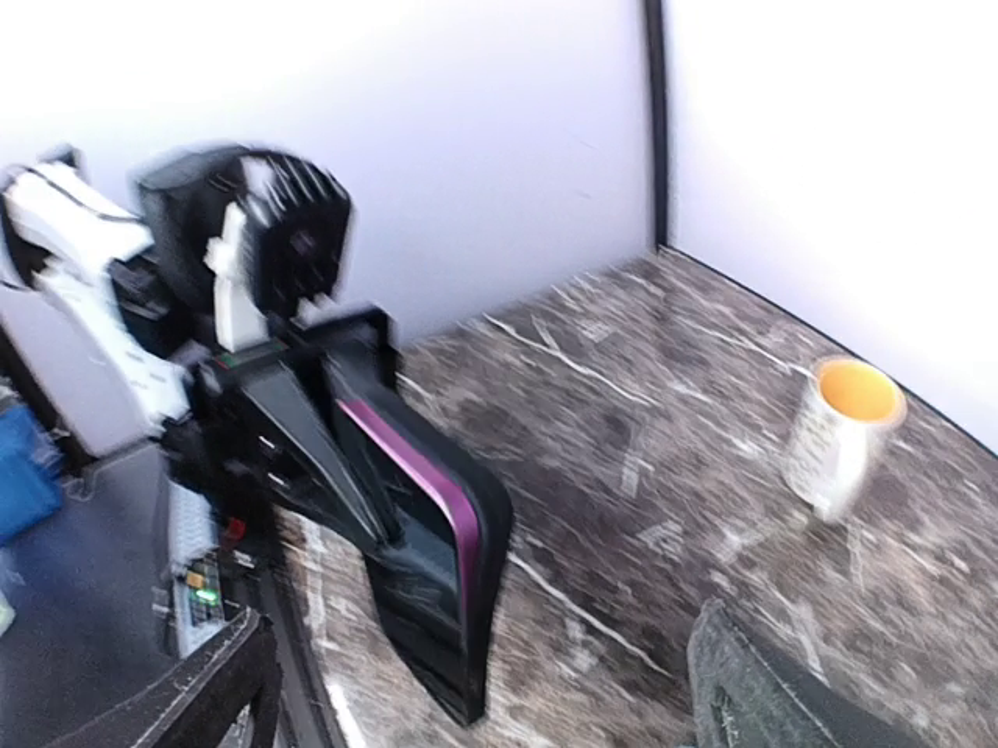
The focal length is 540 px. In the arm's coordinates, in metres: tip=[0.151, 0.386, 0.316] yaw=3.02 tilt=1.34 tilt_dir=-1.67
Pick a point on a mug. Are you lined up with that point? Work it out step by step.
Mug: pixel (844, 440)
Going straight down, the gripper lands: below the picture
Offset right in the picture ~ 0.271 m
Offset up in the picture ~ 0.212 m
Picture right, in the arm's axes = (cos(yaw), sin(yaw)) = (cos(3.02), sin(3.02)) = (-0.993, 0.121)
Picture up, in the arm's axes = (-sin(yaw), cos(yaw)) = (-0.121, -0.993)
Move = offset right * picture right + offset up * picture up = 0.271 * (-0.993, 0.121) + 0.212 * (-0.121, -0.993) = (-0.295, -0.178) m
Goal = tip + move = (0.151, 0.386) + (-0.295, -0.178) = (-0.144, 0.208) m
Distance to move = sqrt((-0.295)**2 + (-0.178)**2) = 0.345 m
Lined up (within 0.02 m)? 0.345 >= 0.02, so no
